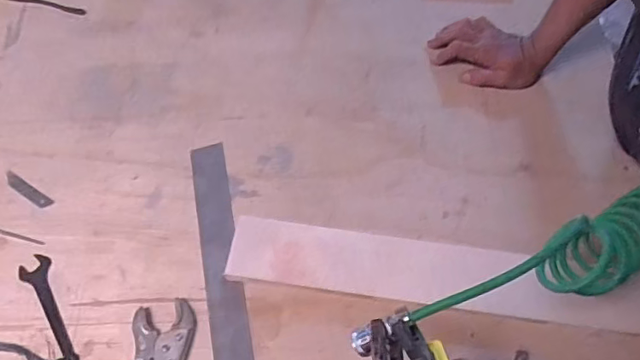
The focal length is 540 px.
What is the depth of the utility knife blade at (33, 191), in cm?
71.1
